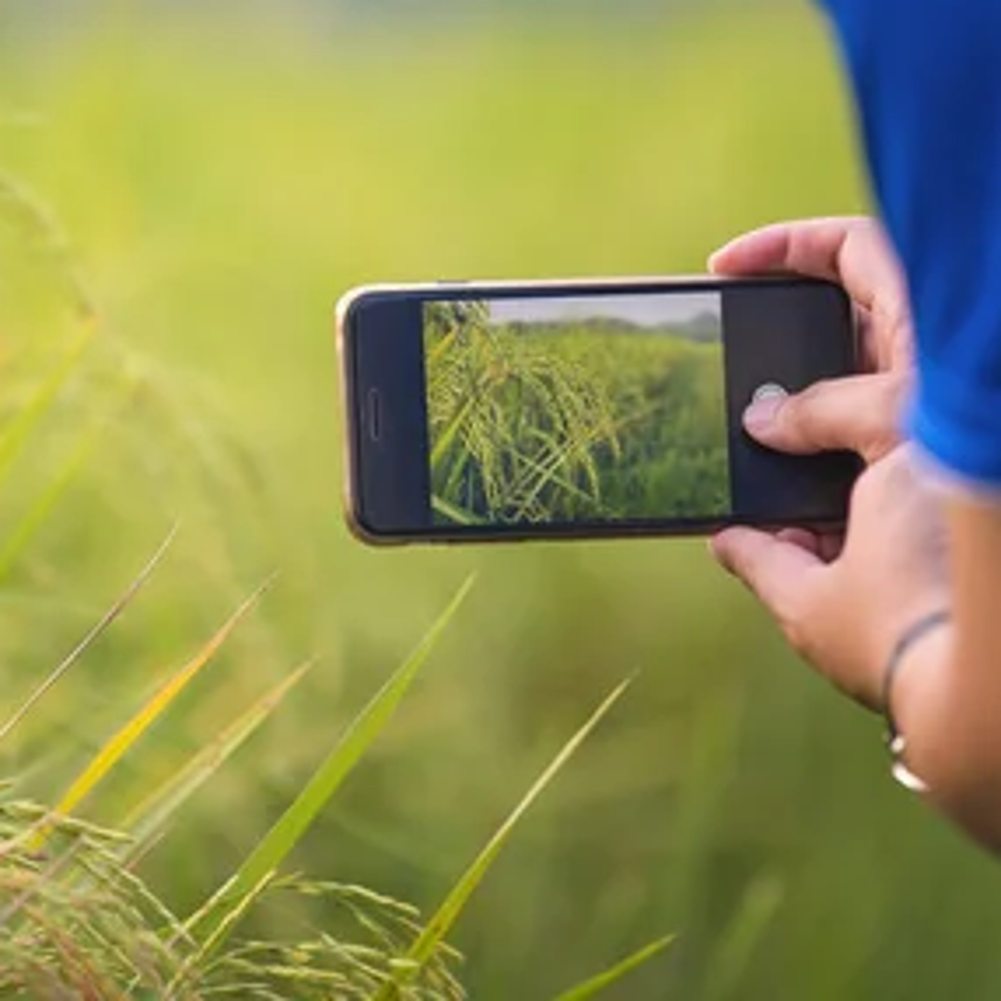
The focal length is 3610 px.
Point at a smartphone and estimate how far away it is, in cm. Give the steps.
Pixel: (586, 407)
Opposite edges: (348, 418), (855, 369)
Span in the image = sqrt((855 - 348)^2 + (418 - 369)^2) = 509 px
Actual span: about 15.3 cm
Distance = focal length * actual span / span in the image = 3610 * 15.3 / 509 = 108.5 cm
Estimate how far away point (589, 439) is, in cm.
108.9
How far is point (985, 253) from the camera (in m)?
0.77
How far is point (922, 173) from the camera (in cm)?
76.9
